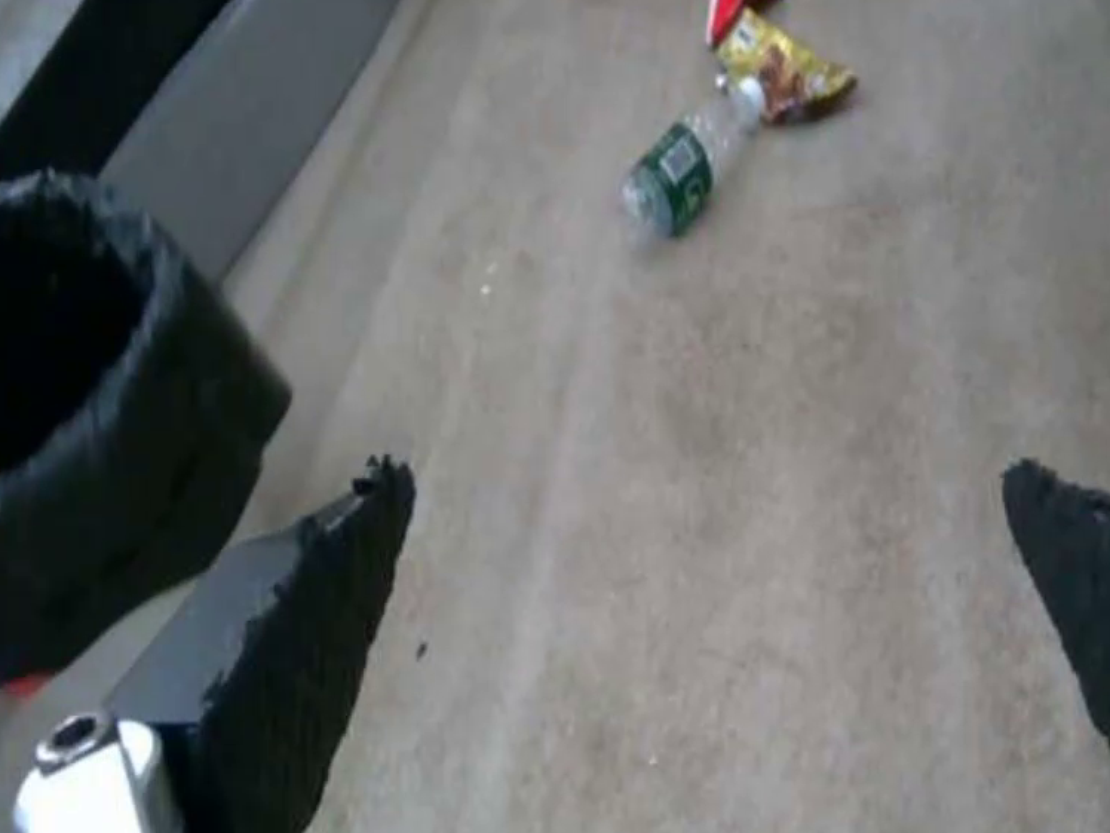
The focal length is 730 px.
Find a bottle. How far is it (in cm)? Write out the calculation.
Pixel: (665, 190)
Opposite edges: (634, 225), (762, 89)
Size in pixels = √((762 − 634)² + (225 − 89)²) = 187 px
Actual size ≈ 17.1 cm
Distance from the camera = focal length × actual size ÷ size in pixels = 730 × 17.1 ÷ 187 = 66.8 cm
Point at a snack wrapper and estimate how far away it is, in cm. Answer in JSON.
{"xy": [805, 83], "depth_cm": 72.9}
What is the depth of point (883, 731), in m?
0.42
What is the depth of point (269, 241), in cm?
109.3
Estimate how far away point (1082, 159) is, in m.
0.56
